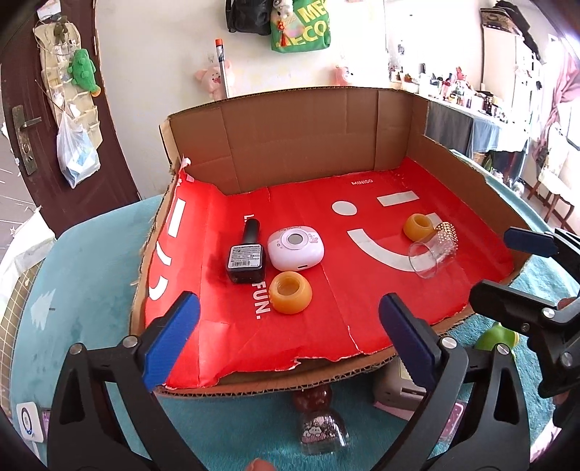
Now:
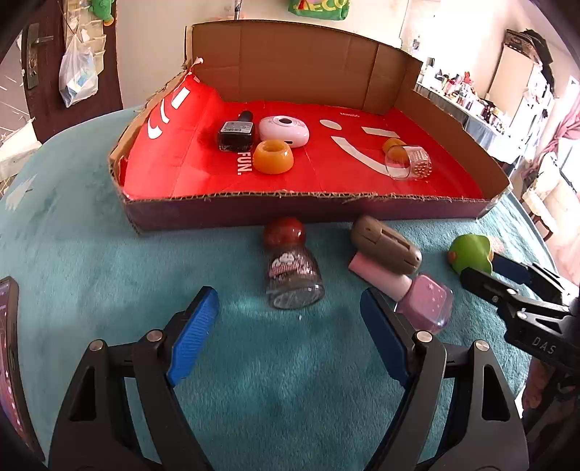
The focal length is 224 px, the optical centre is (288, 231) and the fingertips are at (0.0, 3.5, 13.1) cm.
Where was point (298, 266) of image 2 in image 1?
[325, 435]
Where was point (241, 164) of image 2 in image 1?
[258, 302]
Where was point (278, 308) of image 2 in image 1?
[313, 454]
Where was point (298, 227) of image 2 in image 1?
[323, 393]
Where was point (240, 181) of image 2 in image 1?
[261, 329]
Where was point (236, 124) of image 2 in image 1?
[242, 251]
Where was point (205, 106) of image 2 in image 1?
[206, 218]
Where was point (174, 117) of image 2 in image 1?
[176, 251]
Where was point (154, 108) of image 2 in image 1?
[151, 258]
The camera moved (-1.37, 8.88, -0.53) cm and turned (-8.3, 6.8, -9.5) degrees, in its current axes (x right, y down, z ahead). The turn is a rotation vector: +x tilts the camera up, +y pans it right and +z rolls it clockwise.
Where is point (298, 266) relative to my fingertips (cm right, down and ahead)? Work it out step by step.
Same point in image 1: (325, 435)
Lens distortion: too large to triangulate
Depth by eye ≈ 11.1 cm
Right of the camera = (x - centre x) · depth / focal length = (298 - 288) · 11.1 / 224 = 0.5 cm
Down from the camera = (y - centre y) · depth / focal length = (266 - 231) · 11.1 / 224 = 1.7 cm
From the fingertips = (right, down, depth) - fingertips = (0.5, 1.7, 11.1) - (0.0, 3.5, 13.1) = (0.5, -1.8, -2.0) cm
Would the fingertips close on that exact spot? no
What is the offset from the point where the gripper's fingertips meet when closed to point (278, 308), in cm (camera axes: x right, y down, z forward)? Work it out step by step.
Same point in image 1: (313, 454)
Lens distortion: too large to triangulate
Depth by eye ≈ 12.0 cm
Right of the camera ≈ -0.5 cm
Down from the camera ≈ 4.3 cm
From the fingertips = (right, down, depth) - fingertips = (-0.5, 4.3, 12.0) - (0.0, 3.5, 13.1) = (-0.5, 0.8, -1.1) cm
Would the fingertips close on that exact spot? yes
